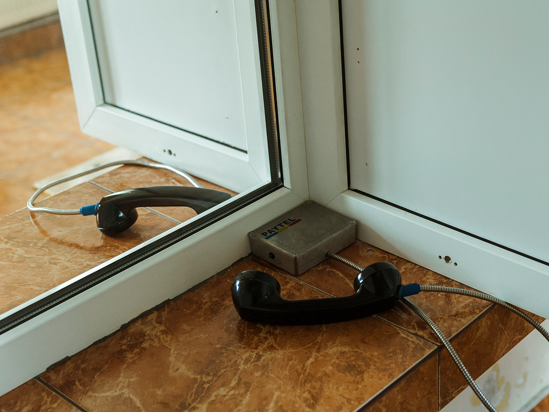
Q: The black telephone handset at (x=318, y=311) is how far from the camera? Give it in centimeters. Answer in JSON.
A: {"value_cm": 119}
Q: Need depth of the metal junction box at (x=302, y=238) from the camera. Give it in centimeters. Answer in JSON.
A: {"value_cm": 132}
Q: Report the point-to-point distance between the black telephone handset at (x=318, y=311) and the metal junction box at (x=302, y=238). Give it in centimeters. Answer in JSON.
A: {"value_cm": 16}
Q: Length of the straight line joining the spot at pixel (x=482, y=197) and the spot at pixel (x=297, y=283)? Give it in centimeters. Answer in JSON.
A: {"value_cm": 27}
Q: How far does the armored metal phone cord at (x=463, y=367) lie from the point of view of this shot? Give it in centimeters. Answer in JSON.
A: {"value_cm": 115}
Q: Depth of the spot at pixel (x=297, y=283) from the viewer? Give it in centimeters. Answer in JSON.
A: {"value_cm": 128}
